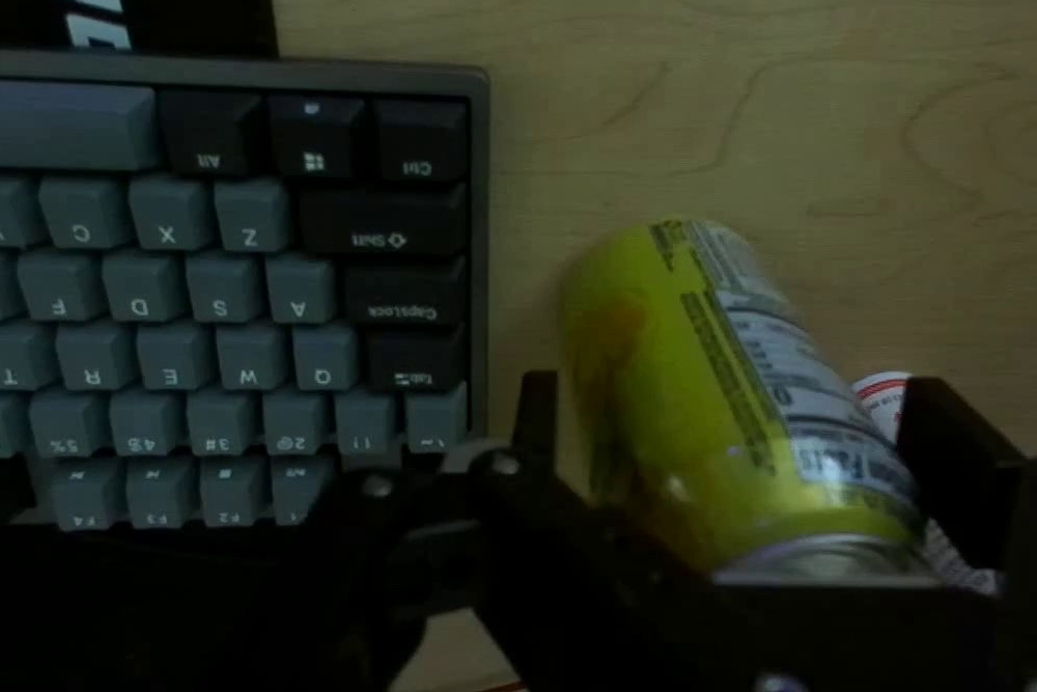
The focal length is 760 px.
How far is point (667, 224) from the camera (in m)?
0.215
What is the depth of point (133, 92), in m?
0.177
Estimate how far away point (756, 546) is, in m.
0.135
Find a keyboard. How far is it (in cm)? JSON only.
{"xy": [247, 287], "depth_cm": 19.6}
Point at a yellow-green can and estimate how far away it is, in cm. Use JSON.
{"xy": [723, 381], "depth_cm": 16.2}
